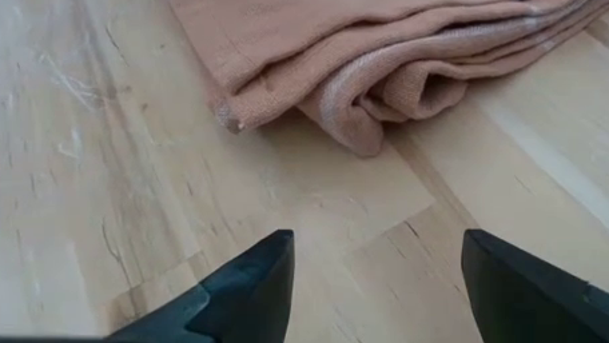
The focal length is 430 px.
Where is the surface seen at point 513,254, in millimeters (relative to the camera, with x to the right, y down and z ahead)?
(43, 17, 85)

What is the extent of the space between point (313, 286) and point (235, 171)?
0.205 ft

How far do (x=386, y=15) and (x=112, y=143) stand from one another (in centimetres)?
13.7

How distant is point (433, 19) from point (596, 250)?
112mm

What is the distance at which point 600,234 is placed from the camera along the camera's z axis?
15.3cm

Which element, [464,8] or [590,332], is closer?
[590,332]

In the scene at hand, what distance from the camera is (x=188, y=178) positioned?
0.635 feet

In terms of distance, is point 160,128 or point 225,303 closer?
point 225,303

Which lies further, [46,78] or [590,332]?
[46,78]

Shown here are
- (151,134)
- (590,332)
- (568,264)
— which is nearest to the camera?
(590,332)

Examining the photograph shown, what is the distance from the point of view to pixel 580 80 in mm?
192

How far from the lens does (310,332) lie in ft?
0.495

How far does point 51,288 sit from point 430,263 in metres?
0.146

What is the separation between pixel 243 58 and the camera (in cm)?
18.7

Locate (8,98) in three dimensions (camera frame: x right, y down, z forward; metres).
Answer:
(-0.151, -0.037, 0.236)

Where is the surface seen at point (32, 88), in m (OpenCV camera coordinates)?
(-0.140, -0.043, 0.237)

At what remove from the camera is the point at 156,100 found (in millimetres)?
221

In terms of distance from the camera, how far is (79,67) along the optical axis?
0.241 m

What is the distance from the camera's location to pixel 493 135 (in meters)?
0.184

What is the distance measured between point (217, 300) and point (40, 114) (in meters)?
0.202

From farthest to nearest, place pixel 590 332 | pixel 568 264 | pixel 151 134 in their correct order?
pixel 151 134
pixel 568 264
pixel 590 332

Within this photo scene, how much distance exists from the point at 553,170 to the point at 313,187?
10.0 centimetres

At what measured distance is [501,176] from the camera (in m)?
0.172
